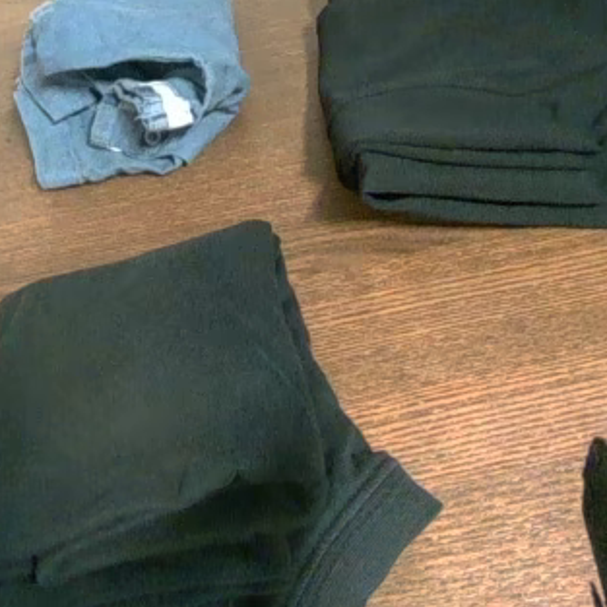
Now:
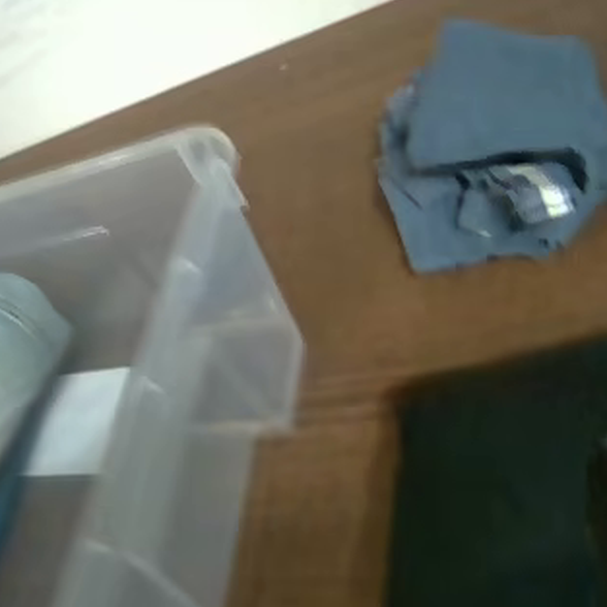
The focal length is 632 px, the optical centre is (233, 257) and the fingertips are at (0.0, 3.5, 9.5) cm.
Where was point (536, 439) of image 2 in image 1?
[128, 327]
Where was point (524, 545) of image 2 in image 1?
[100, 430]
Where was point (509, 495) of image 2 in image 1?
[92, 383]
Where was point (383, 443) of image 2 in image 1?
out of view
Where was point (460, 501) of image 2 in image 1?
[43, 397]
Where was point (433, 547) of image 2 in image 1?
[6, 450]
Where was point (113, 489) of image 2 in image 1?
out of view
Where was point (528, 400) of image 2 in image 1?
[127, 292]
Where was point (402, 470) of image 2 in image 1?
out of view
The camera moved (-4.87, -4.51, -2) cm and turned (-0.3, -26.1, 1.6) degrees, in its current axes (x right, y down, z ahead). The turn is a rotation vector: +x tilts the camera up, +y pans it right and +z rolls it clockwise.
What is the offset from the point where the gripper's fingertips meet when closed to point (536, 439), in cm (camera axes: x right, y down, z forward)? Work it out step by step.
Match in image 1: (128, 327)
Lens distortion: small
With the camera's turn undone = (128, 327) rotated by (0.3, 26.1, -1.6) degrees = (424, 324)
Parallax in y = 324 − 439 = -115 px
Pixels from centre = 324 − 257 = 67 px
Depth = (focal length × move down − pixels from centre × move ahead) / parallax = (632 × (-4.51) − 67 × (-2)) / (-115) = (-2850.32 − (-134)) / (-115) = -2716.32 / (-115) = 23.6 cm
Right of the camera ≈ 11.5 cm
Down from the camera ≈ 6.9 cm
From the fingertips = (right, down, depth) − fingertips = (11.5, 6.9, 23.6) − (0.0, 3.5, 9.5) = (11.5, 3.4, 14.1) cm
Between the fingers? no
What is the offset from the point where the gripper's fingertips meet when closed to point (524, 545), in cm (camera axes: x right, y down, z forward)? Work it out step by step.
Match in image 1: (100, 430)
Lens distortion: small
With the camera's turn undone = (100, 430) rotated by (0.3, 26.1, -1.6) degrees = (398, 428)
Parallax in x = 398 − 524 = -126 px
Pixels from centre = 398 − 233 = 165 px
Depth = (focal length × move right − pixels from centre × move ahead) / parallax = (632 × (-4.87) − 165 × (-2)) / (-126) = (-3077.84 − (-330)) / (-126) = -2747.84 / (-126) = 21.8 cm
Right of the camera ≈ 10.2 cm
Down from the camera ≈ 10.0 cm
From the fingertips = (right, down, depth) − fingertips = (10.2, 10.0, 21.8) − (0.0, 3.5, 9.5) = (10.2, 6.5, 12.3) cm
Between the fingers? no
